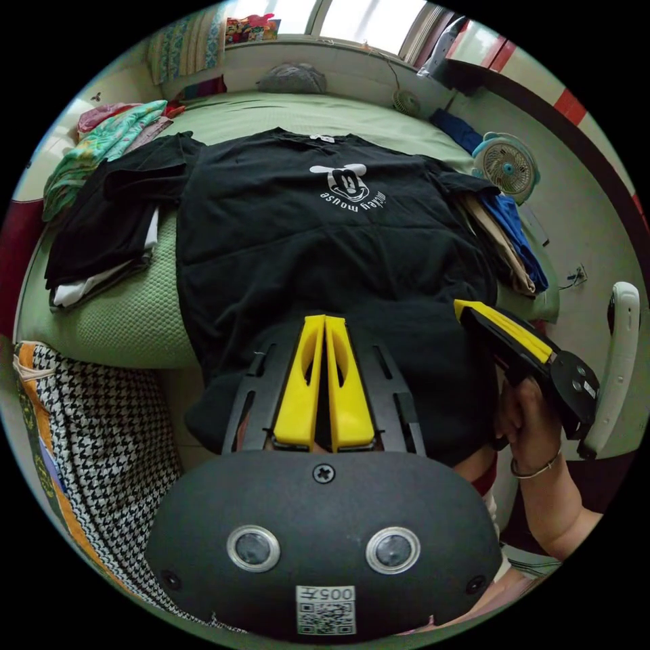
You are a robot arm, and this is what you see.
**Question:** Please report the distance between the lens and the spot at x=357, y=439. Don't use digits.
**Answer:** Six centimetres.

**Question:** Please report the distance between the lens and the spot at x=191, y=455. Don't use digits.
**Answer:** Forty-four centimetres.

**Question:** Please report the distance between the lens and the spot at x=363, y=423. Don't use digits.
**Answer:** Seven centimetres.

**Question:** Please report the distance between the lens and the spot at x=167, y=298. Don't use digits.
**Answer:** Seventeen centimetres.

